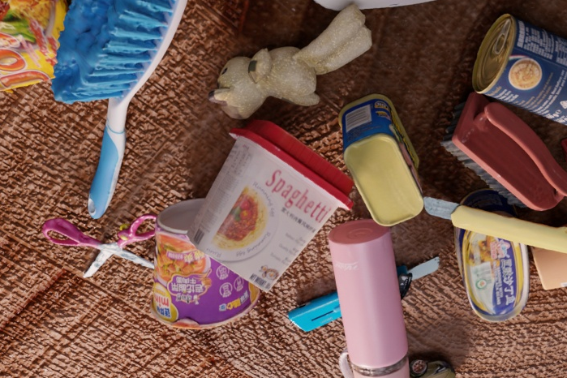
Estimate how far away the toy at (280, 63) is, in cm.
67.2
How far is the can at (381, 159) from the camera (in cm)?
71.2
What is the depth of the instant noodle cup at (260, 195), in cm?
67.0
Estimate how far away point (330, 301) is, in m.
0.824
